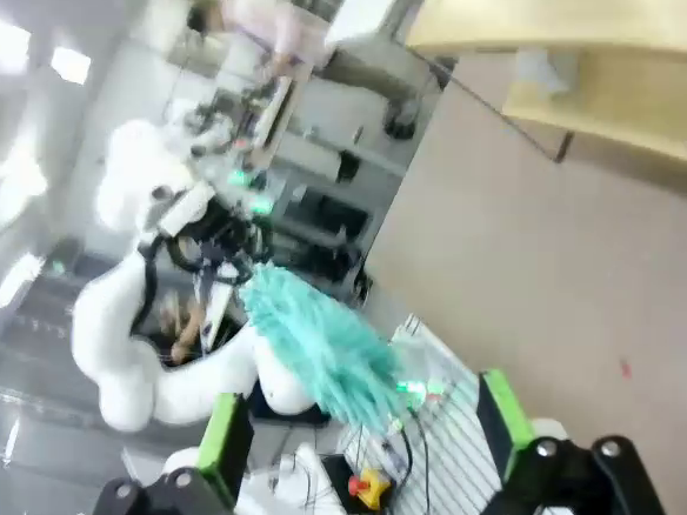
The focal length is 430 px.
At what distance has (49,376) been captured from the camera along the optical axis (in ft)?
9.725

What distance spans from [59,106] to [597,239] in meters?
4.368

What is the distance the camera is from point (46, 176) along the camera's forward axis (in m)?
3.619

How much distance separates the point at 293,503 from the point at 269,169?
1892 mm

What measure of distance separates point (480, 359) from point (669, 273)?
13.38 inches

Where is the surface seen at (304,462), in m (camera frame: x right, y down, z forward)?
(-0.109, 0.561, 1.063)

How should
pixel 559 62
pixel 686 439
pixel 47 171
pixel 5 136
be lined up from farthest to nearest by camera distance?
pixel 47 171 → pixel 5 136 → pixel 559 62 → pixel 686 439

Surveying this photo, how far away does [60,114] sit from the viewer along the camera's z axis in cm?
337.6

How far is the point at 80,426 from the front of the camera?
275.2 centimetres

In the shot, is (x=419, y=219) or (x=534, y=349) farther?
(x=419, y=219)

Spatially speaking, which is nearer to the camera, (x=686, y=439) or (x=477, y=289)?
(x=686, y=439)

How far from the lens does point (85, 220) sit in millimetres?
5117

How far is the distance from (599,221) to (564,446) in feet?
1.844

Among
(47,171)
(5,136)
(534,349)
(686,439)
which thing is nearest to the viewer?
(686,439)

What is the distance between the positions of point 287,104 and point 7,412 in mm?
3109

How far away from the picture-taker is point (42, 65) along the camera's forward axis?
256.8 centimetres

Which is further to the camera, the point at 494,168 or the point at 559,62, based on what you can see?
the point at 494,168

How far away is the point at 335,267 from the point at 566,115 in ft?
6.901

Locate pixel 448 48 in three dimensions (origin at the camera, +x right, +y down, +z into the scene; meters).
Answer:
(0.109, -0.218, 0.395)

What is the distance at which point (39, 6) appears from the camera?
6.735 ft

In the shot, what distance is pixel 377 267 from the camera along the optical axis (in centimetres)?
100.5

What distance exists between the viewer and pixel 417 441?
89.9 centimetres

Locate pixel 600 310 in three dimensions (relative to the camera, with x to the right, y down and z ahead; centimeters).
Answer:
(35.4, 7.3, 50.6)
